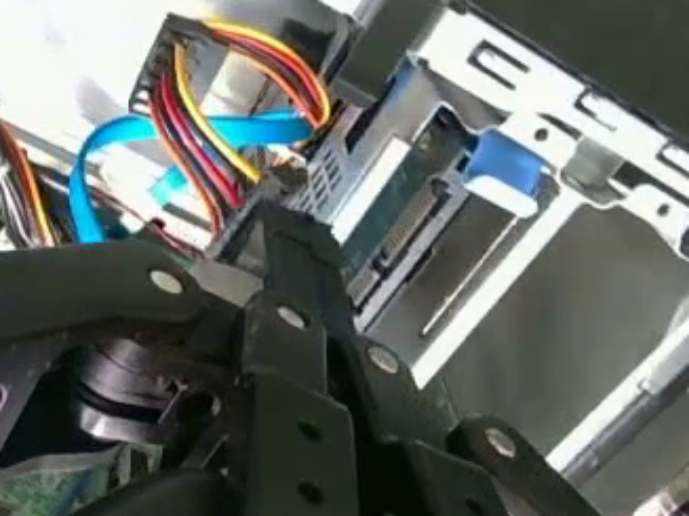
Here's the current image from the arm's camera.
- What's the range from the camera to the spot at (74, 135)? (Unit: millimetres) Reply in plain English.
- Its depth is about 338 mm.
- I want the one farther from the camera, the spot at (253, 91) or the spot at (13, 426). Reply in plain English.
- Looks like the spot at (253, 91).
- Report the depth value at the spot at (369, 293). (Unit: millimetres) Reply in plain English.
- It's about 210 mm away.
